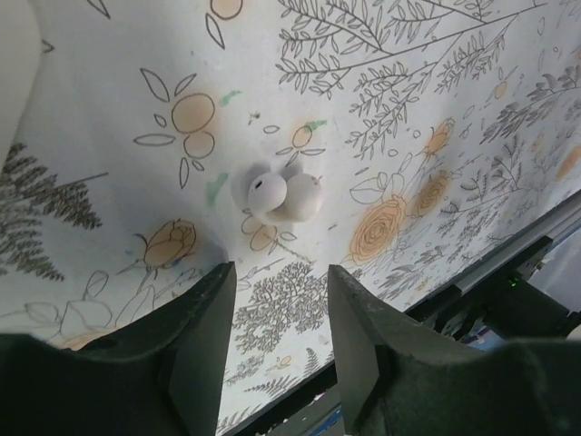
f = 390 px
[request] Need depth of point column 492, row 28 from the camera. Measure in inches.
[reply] 6.8 in
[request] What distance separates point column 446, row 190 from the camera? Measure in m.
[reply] 0.231 m
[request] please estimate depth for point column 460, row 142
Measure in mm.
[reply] 210 mm
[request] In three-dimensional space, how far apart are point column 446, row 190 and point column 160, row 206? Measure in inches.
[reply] 6.8 in
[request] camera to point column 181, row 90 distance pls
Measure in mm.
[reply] 102 mm
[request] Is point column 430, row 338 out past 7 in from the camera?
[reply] no
